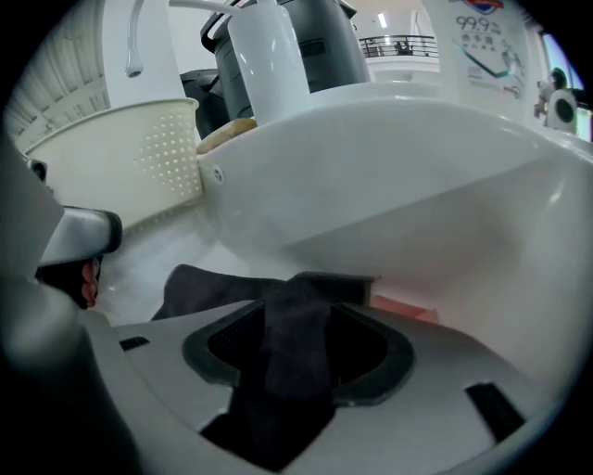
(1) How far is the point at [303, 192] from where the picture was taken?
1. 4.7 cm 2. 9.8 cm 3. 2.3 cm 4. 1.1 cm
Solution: 2.
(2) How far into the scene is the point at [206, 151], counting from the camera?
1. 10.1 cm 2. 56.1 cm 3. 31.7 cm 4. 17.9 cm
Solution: 4.
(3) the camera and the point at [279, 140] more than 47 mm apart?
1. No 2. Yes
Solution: 2.
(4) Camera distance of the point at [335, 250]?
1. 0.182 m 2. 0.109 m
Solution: 2.
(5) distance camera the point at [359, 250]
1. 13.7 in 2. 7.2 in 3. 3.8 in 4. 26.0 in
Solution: 3.
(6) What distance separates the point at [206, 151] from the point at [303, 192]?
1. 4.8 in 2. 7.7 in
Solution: 2.
